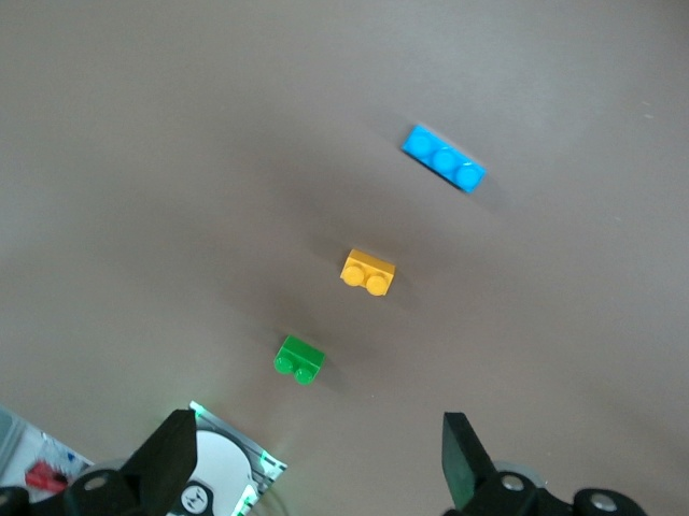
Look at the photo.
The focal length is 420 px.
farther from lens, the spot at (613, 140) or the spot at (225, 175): The spot at (225, 175)
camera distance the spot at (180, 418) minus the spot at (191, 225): -44.7 cm
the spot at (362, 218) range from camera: 54.7 cm
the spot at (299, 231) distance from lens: 56.6 cm
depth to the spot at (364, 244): 55.8 cm
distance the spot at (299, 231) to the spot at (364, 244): 8.9 cm
